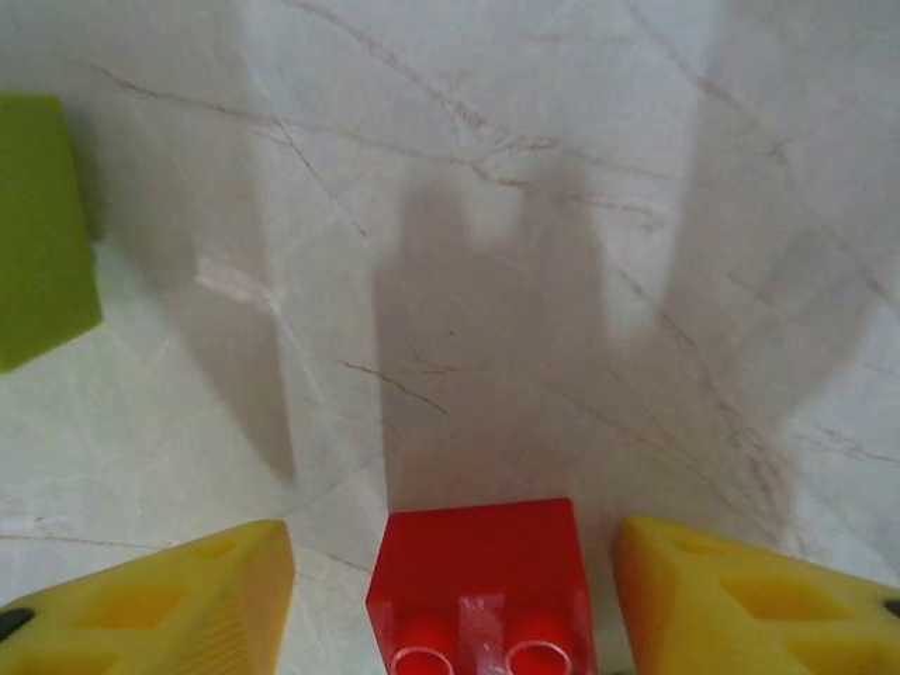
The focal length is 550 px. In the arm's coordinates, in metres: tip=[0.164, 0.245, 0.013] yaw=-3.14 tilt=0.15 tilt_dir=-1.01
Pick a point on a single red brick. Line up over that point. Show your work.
Single red brick: at (476, 577)
Going straight down, the gripper lands at: (452, 547)
Gap right in the picture ≈ 0.004 m
Gap up in the picture ≈ 0.005 m, ignoring height (the point only appears below the landing spot because of the viewpoint)
Picture right, in the arm's axes = (cos(yaw), sin(yaw)) = (cos(-3.14), sin(-3.14)) = (-1.000, -0.002)
Picture up, in the arm's axes = (-sin(yaw), cos(yaw)) = (0.002, -1.000)
Move = gap right × picture right + gap up × picture up = 0.004 × (-1.000, -0.002) + 0.005 × (0.002, -1.000) = (-0.004, -0.005) m
New position = tip + move = (0.164, 0.245) + (-0.004, -0.005) = (0.160, 0.240) m
Length of the move = √((-0.004)² + (-0.005)²) = 0.006 m
Lined up to begin with (within 0.02 m)? 0.006 < 0.02, so yes
